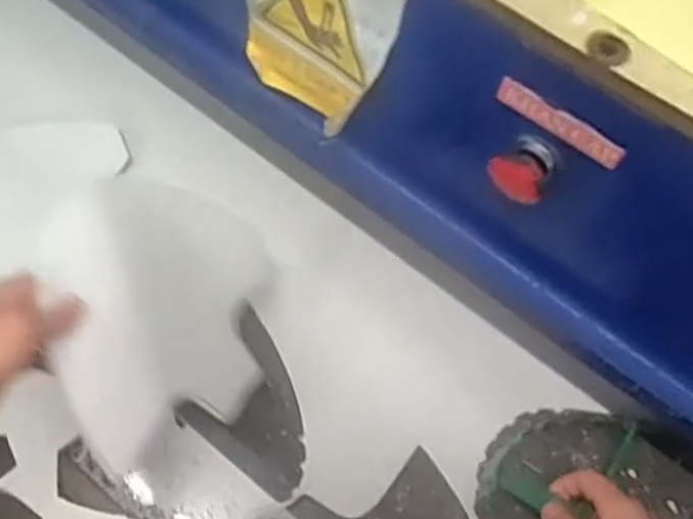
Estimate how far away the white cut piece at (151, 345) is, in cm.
58.5
